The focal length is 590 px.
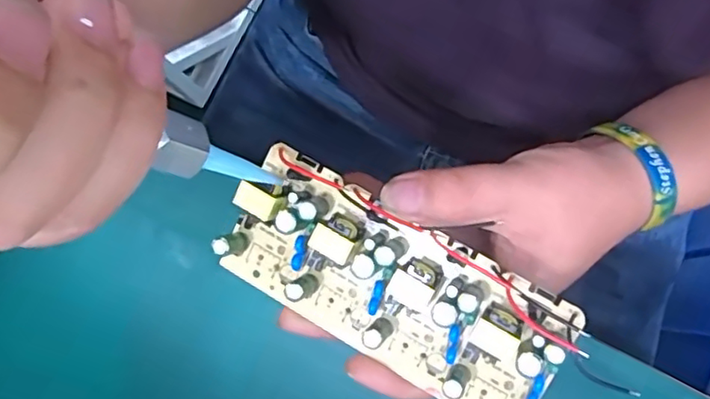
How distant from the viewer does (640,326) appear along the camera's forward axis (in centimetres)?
47.2

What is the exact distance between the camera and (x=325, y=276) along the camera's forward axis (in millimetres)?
238

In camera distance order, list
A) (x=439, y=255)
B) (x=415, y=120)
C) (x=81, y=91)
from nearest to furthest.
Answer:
1. (x=81, y=91)
2. (x=439, y=255)
3. (x=415, y=120)

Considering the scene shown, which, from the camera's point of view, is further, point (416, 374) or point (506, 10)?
point (506, 10)

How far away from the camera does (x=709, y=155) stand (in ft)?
0.84

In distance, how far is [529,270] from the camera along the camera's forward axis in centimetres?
22.7

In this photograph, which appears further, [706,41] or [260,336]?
[260,336]

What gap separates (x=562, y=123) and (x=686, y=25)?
0.285 ft

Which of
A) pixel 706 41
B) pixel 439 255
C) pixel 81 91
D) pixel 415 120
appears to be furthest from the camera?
pixel 415 120

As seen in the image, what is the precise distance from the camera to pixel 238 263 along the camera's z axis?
0.25m

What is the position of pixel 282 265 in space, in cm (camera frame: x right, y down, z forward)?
(-2.9, 2.7, 24.5)

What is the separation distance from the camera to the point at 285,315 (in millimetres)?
246

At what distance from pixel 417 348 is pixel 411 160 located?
25.0cm

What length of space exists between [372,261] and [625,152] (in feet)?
0.40

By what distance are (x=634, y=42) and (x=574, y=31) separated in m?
0.03

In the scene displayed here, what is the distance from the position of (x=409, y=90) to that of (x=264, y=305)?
0.16 m

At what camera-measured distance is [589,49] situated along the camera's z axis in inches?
11.52

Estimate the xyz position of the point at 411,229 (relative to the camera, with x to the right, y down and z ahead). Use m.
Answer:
(0.022, 0.012, 0.224)

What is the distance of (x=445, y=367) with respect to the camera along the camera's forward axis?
0.23m

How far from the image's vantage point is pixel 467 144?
0.40m

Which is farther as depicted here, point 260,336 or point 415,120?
point 415,120

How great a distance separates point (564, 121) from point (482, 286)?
154 mm

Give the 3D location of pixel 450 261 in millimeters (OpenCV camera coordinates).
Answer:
(36, 24, 219)
